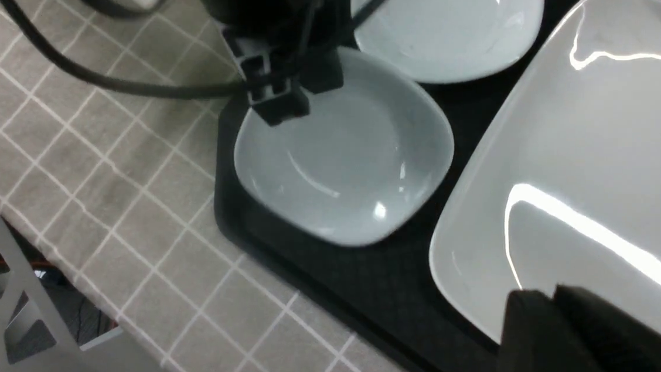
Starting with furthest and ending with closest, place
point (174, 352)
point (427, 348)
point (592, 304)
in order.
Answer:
1. point (174, 352)
2. point (427, 348)
3. point (592, 304)

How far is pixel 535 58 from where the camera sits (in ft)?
1.130

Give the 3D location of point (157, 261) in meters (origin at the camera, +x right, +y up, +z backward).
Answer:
(-0.127, -0.056, -0.397)

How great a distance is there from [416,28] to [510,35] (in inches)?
2.64

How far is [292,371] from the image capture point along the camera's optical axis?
1.174 ft

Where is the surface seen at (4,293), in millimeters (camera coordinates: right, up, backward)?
(-313, -104, -524)

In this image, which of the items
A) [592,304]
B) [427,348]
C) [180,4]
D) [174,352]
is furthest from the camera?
[180,4]

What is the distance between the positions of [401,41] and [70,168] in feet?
0.905

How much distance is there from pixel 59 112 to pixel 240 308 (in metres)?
0.225

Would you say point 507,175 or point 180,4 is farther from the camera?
point 180,4

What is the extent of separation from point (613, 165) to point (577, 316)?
27.6cm

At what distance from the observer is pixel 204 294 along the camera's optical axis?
1.256 ft

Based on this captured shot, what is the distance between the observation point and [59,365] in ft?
1.944

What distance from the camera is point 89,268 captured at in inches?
16.05

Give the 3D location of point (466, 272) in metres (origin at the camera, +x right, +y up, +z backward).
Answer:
(0.086, -0.054, -0.333)

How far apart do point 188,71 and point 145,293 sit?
17.2 centimetres

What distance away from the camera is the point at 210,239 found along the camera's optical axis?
391 mm

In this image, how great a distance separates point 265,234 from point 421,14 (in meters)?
0.194

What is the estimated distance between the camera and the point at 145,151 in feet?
1.373

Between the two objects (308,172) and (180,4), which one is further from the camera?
(180,4)

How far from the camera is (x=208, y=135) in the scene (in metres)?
0.409

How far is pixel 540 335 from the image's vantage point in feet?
0.291

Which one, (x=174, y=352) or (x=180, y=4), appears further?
(x=180, y=4)
